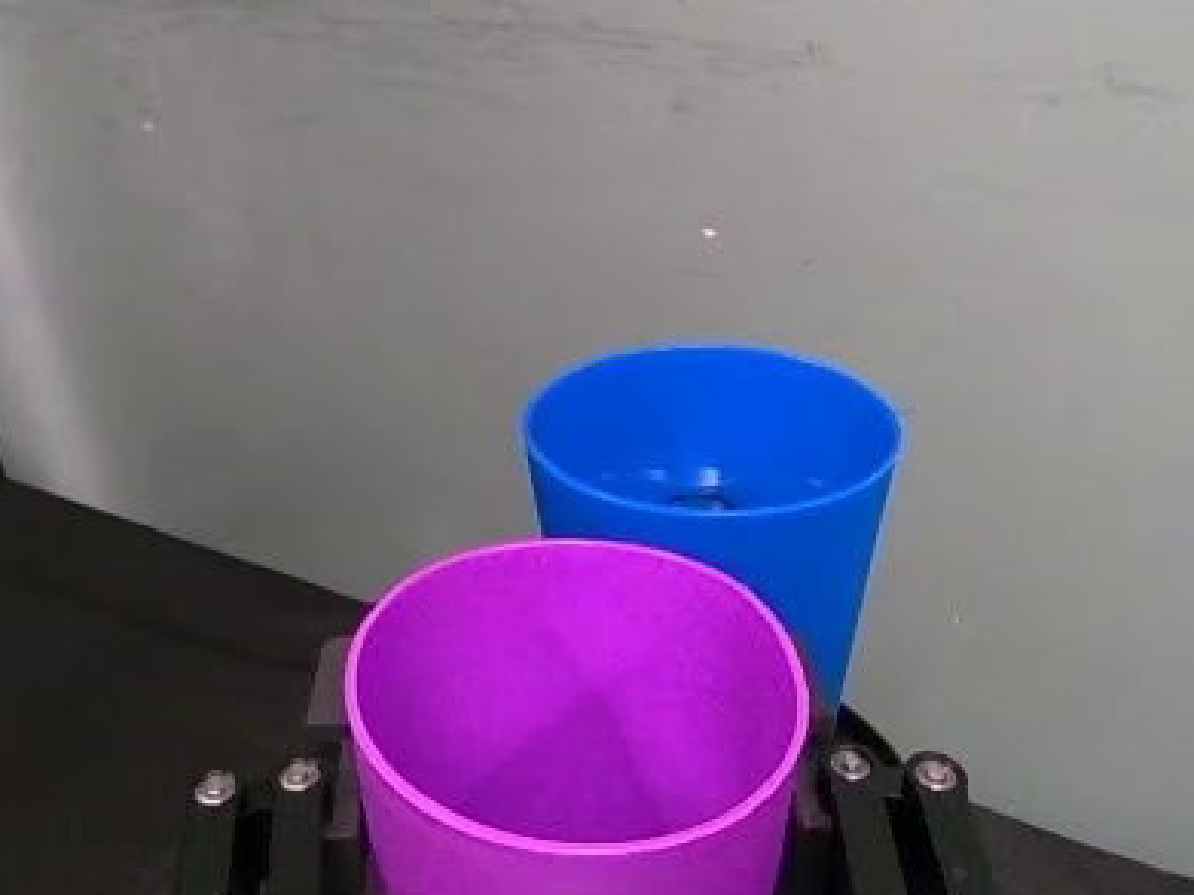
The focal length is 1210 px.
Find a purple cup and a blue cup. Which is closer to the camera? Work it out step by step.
Purple cup: at (572, 756), depth ≈ 15.9 cm
Blue cup: at (725, 468), depth ≈ 23.0 cm
Compare the depths: 15.9 < 23.0
Answer: purple cup
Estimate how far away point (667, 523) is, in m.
0.184
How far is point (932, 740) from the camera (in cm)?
70.2
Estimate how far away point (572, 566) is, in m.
0.155
